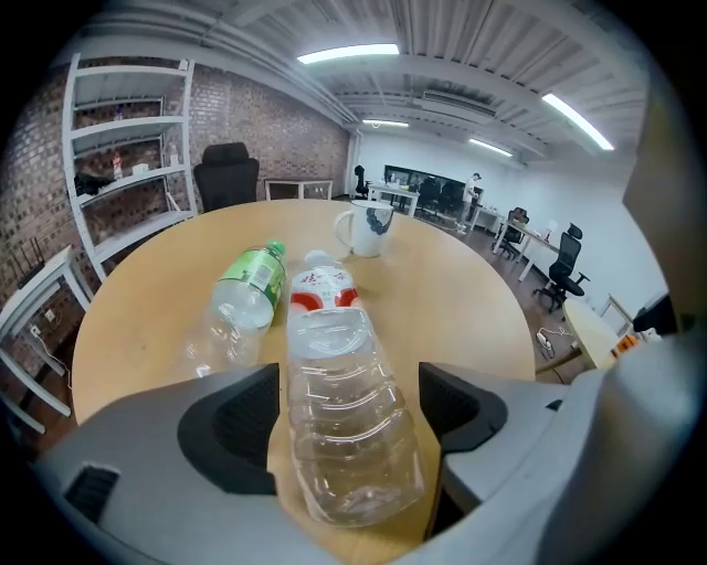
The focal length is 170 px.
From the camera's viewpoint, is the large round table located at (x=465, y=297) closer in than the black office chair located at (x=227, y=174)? yes
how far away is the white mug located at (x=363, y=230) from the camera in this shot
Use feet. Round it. It's about 1 ft away.
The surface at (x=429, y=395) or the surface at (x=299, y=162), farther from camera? Looks like the surface at (x=299, y=162).
